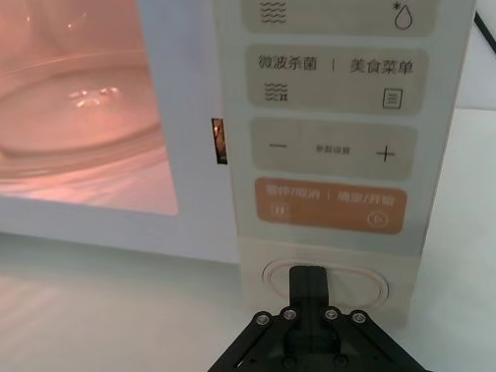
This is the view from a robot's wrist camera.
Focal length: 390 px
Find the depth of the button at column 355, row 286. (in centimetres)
17.9 cm
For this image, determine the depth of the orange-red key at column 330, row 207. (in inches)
6.2 in
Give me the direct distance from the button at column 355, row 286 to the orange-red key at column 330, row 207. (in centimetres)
4.8 cm
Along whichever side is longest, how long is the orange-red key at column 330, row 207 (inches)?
2.4 in
